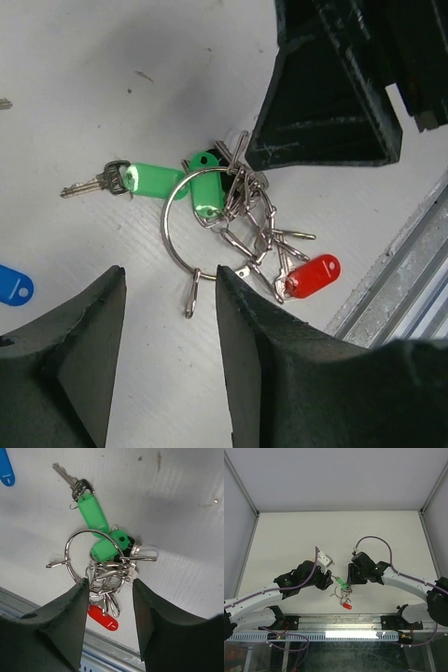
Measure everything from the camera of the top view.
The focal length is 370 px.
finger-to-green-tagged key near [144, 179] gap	12.4cm.
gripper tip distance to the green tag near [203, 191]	12.7cm.
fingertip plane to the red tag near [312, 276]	6.9cm.
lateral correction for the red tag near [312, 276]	Right: 10.6cm.
